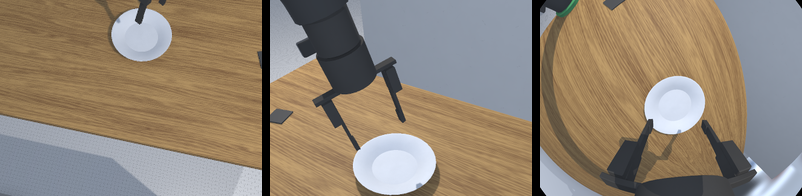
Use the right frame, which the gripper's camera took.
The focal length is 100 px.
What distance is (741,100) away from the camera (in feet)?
0.999

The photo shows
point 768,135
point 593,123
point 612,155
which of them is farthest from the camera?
point 768,135

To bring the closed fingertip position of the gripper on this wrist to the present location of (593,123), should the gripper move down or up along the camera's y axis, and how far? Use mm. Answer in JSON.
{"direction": "down", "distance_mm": 30}

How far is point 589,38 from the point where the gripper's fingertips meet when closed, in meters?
0.271

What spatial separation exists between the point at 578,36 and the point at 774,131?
3.431 feet

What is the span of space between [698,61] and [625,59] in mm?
171

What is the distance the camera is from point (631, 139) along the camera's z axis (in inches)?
9.66

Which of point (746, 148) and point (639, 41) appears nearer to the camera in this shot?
point (639, 41)

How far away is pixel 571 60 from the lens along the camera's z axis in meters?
0.145

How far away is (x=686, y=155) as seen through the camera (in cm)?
31.7

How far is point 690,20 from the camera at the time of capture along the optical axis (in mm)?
186

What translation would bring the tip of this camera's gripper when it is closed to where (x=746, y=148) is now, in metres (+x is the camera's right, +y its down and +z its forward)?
(0.895, 0.565, 0.666)

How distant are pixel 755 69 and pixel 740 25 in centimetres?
25.8

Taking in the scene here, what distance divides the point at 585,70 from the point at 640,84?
0.474 ft

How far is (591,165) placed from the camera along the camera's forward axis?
0.800 ft

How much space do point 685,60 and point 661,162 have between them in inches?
13.49

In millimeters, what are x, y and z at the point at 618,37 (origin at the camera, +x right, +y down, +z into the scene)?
(-114, -131, 166)

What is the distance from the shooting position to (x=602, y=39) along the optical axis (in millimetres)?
156

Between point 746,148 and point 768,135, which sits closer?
point 768,135

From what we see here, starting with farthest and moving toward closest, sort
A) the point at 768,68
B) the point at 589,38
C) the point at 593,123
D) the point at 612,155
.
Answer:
the point at 768,68
the point at 612,155
the point at 593,123
the point at 589,38

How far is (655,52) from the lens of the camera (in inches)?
7.73

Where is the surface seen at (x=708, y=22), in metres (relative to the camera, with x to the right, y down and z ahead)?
(0.100, -0.200, 0.197)

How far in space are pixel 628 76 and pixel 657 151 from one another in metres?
0.238

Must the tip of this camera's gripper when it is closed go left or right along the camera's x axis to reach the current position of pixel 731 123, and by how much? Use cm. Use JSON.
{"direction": "right", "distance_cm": 22.1}

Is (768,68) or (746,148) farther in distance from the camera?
(746,148)

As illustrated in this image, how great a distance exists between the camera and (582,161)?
22.9 centimetres

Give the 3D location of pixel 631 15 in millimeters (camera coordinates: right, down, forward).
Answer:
(-90, -186, 154)
